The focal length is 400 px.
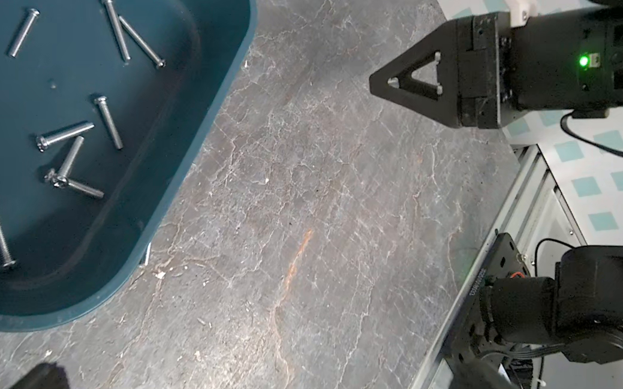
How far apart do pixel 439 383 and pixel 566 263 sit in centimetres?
16.0

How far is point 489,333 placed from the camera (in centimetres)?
46.8

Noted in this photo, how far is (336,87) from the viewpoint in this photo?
15.85 inches

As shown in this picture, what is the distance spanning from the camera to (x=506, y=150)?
62.8cm

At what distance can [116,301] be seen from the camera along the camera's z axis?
0.230m

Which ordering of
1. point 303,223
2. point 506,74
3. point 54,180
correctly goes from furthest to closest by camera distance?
point 303,223 → point 506,74 → point 54,180

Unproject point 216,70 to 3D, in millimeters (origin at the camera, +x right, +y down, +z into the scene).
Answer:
(-63, -77, 253)

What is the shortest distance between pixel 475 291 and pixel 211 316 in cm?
32.5

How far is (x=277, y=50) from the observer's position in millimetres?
358

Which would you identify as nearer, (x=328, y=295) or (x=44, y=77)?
(x=44, y=77)

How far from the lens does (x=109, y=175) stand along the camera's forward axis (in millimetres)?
234

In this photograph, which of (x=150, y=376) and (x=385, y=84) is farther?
(x=385, y=84)

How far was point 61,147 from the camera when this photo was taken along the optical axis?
0.718ft

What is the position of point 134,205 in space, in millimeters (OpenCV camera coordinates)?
(-100, 6, 215)

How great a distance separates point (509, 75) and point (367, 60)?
200 mm

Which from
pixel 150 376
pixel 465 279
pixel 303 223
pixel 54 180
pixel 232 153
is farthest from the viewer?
pixel 465 279

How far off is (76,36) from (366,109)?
0.284 m

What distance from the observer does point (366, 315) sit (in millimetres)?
370

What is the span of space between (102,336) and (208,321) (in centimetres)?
6.8

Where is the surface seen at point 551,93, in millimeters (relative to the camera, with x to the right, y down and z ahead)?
(142, -59, 262)

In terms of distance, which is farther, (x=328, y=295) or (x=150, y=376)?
(x=328, y=295)

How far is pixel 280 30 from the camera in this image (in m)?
0.366

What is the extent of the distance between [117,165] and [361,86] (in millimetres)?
275
